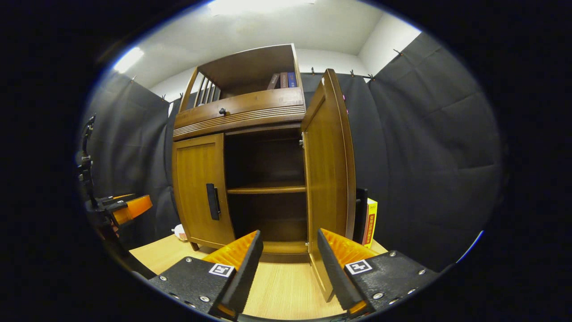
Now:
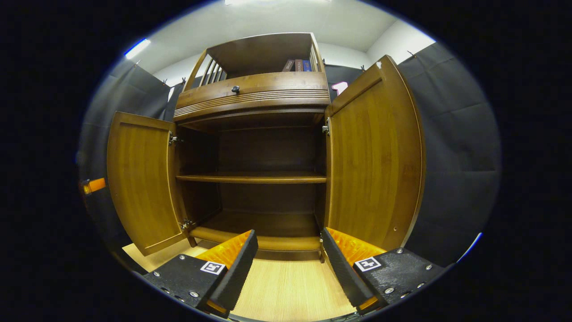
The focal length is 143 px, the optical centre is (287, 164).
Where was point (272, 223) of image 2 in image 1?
[267, 230]
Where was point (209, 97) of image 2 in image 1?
[201, 119]
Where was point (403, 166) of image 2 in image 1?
[339, 178]
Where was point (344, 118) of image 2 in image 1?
[311, 132]
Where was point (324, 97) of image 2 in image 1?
[301, 112]
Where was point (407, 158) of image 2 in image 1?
[340, 171]
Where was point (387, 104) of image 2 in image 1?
[328, 121]
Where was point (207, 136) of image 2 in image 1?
hidden
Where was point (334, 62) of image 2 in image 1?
[324, 70]
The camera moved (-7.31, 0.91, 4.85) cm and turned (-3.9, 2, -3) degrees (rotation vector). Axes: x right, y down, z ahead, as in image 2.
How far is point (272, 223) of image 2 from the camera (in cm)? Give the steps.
In image 1: (267, 230)
Lens distortion: too large to triangulate
Estimated depth ≈ 64.4 cm
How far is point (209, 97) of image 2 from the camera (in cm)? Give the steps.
In image 1: (201, 119)
Lens distortion: too large to triangulate
Estimated depth ≈ 41.0 cm
